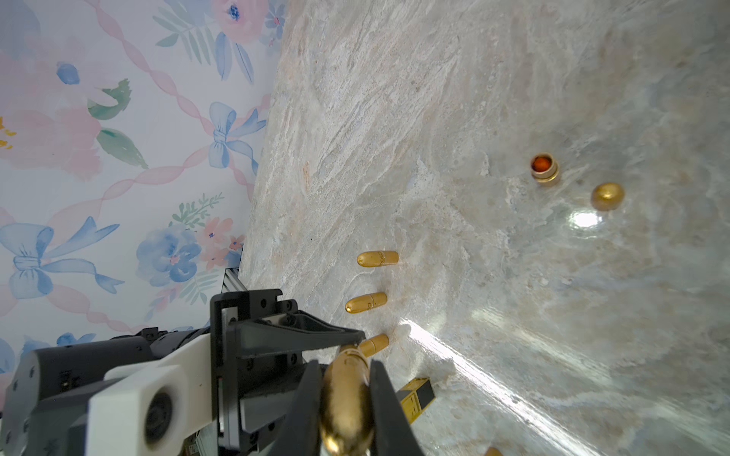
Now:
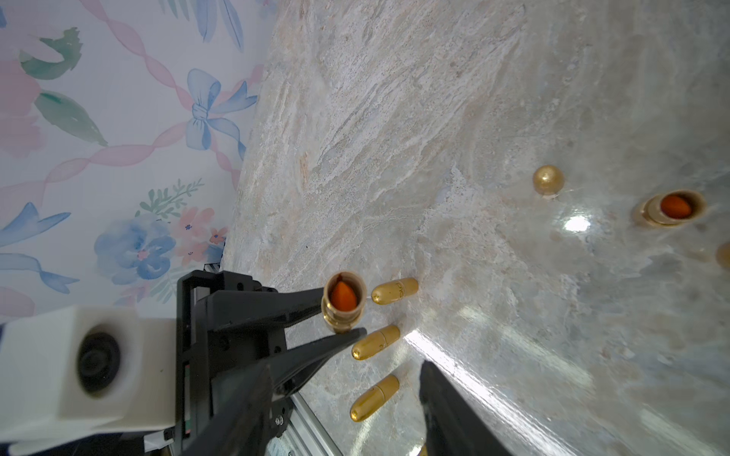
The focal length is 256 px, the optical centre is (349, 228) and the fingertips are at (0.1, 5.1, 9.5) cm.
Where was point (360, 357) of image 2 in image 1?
[352, 311]
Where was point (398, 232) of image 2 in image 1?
[381, 216]
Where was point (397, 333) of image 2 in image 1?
[385, 298]
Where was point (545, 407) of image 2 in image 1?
[494, 334]
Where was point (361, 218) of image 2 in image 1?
[352, 209]
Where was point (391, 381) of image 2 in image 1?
[381, 338]
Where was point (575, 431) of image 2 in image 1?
[515, 349]
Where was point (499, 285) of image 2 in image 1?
[456, 245]
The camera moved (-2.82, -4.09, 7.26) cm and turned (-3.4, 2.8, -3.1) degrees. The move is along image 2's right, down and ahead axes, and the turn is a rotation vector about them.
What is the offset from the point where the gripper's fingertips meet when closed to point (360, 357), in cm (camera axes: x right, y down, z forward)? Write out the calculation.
Same point in image 1: (352, 311)
Lens distortion: small
Corrected for the turn = (352, 311) rotated by (3.4, -2.8, 3.1) degrees = (336, 294)
Parallax in y = 294 − 357 = -63 px
Pixels from centre = 294 − 228 = 66 px
Depth = (focal length × move down − pixels from centre × move ahead) / parallax = (256 × (-4.09) − 66 × 7.26) / (-63) = (-1047.04 − 479.16) / (-63) = -1526.2 / (-63) = 24.2 cm
Right of the camera ≈ 1.1 cm
Down from the camera ≈ 11.5 cm
From the fingertips = (right, down, depth) − fingertips = (1.1, 11.5, 24.2) − (0.1, 5.1, 9.5) = (1.0, 6.4, 14.7) cm
Between the fingers? no
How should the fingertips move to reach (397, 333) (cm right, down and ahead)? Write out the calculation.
Same point in image 1: (385, 298)
Lens distortion: small
Corrected for the turn = (385, 298) rotated by (3.4, -2.8, 3.1) degrees = (369, 283)
Parallax in y = 283 − 333 = -50 px
Pixels from centre = 283 − 228 = 55 px
Depth = (focal length × move down − pixels from centre × move ahead) / parallax = (256 × (-4.09) − 55 × 7.26) / (-50) = (-1047.04 − 399.3) / (-50) = -1446.34 / (-50) = 28.9 cm
Right of the camera ≈ 5.5 cm
Down from the camera ≈ 11.2 cm
From the fingertips = (right, down, depth) − fingertips = (5.5, 11.2, 28.9) − (0.1, 5.1, 9.5) = (5.4, 6.1, 19.4) cm
Between the fingers? no
